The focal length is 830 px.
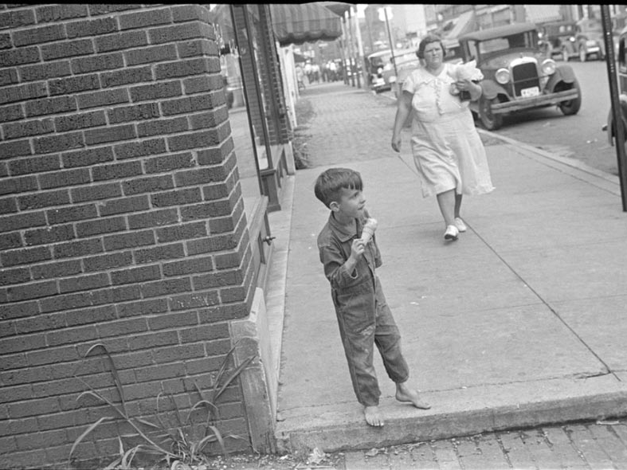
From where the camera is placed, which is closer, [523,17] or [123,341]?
[123,341]

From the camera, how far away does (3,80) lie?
3.73m

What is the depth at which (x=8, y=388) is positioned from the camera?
3914 millimetres

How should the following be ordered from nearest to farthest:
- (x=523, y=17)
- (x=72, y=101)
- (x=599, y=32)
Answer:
1. (x=72, y=101)
2. (x=599, y=32)
3. (x=523, y=17)

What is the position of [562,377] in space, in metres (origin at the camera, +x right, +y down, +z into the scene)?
(1.27, 0.73, 4.20)

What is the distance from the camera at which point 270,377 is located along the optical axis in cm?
423

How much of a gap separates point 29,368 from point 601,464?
2616 millimetres

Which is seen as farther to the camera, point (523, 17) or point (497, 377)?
point (523, 17)

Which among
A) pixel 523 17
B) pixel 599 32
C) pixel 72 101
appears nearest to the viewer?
pixel 72 101

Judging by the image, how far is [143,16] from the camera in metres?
3.72

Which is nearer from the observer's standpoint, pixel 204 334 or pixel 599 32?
pixel 204 334

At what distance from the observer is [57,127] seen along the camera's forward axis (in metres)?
3.78

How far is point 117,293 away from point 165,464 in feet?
2.74

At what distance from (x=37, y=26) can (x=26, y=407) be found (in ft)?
5.76

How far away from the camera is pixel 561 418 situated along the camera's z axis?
3.95 meters

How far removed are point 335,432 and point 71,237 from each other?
154cm

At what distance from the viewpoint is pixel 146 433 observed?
13.0ft

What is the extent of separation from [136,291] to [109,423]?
652 millimetres

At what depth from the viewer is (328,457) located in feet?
12.9

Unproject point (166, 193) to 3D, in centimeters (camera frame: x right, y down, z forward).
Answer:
(-68, -19, 384)

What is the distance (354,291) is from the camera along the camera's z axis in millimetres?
3849

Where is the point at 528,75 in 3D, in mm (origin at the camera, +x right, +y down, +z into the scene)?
(4875, -3620, 18738)

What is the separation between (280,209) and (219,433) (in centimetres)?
639
